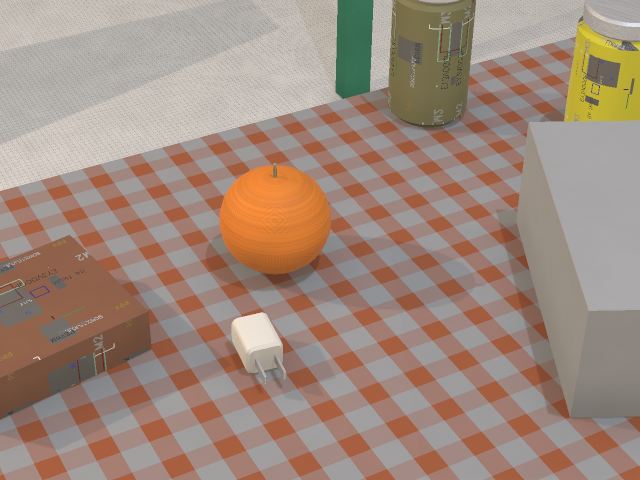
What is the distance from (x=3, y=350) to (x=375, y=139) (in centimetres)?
37.9

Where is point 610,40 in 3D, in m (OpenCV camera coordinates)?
(0.211, -0.145, 0.969)

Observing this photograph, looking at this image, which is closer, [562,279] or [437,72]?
[562,279]

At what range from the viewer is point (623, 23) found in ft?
3.14

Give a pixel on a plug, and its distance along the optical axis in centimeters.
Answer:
[258, 344], 83.2 centimeters

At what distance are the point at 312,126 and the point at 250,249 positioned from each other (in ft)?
0.72

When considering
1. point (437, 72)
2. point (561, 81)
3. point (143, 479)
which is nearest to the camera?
point (143, 479)

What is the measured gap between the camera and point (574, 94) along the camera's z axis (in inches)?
39.91

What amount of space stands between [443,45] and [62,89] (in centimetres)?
155.0

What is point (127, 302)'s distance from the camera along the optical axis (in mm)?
846

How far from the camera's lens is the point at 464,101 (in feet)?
3.54

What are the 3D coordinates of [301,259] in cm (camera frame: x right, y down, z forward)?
(-1.2, 1.3, 89.7)

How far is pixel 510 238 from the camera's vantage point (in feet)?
3.16

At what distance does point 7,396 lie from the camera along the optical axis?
801 mm

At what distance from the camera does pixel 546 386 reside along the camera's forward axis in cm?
83.8

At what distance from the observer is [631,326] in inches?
30.40

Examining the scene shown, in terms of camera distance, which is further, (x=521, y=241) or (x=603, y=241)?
(x=521, y=241)

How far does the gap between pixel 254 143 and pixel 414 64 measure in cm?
14.1
